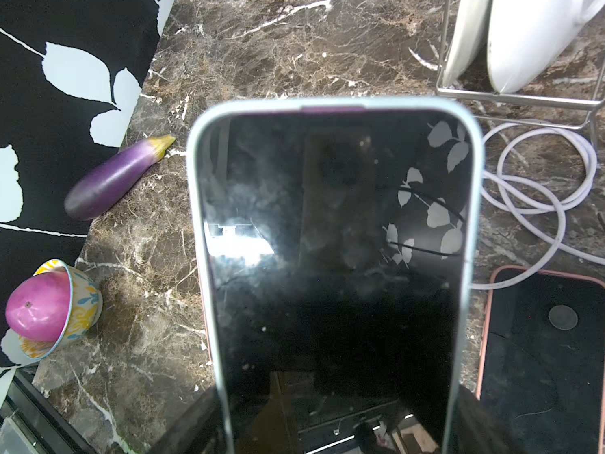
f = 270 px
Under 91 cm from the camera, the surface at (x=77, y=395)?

yep

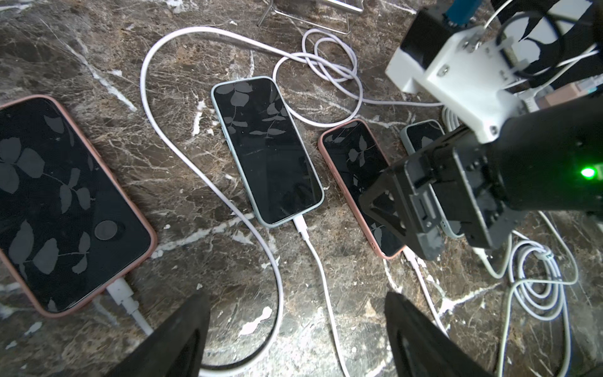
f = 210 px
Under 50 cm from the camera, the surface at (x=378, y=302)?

yep

